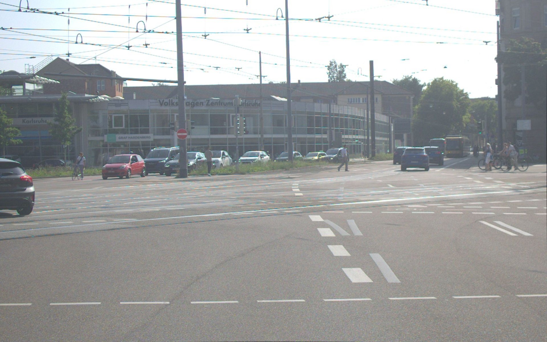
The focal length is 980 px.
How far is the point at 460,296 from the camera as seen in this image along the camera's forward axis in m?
10.6

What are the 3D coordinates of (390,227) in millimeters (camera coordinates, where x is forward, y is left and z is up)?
(18953, -2303, -1151)

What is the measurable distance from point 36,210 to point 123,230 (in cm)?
616

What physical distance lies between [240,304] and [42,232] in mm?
8763

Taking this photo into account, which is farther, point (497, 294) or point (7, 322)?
point (497, 294)

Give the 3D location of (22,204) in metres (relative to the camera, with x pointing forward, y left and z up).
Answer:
(22.74, 5.81, -0.85)

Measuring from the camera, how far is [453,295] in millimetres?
10588

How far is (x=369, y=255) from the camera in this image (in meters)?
14.6

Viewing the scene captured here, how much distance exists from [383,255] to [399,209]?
29.3 feet

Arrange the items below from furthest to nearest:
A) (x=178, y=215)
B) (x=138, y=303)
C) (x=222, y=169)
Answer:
(x=222, y=169) > (x=178, y=215) > (x=138, y=303)

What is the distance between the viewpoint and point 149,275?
1221 cm

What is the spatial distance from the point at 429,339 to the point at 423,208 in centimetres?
1542

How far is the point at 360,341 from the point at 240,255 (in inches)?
263

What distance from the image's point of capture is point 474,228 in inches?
746

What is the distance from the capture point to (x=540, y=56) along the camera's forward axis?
258 ft

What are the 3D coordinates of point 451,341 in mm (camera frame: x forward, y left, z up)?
(7984, -1476, -1417)

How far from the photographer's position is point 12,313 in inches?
365

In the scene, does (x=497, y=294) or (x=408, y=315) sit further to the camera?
(x=497, y=294)

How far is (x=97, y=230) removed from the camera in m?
18.4

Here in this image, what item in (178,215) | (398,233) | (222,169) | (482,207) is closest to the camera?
(398,233)

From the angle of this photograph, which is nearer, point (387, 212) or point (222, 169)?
point (387, 212)

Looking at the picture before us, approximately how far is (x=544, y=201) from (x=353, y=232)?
32.2 feet

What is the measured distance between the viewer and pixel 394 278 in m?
12.1
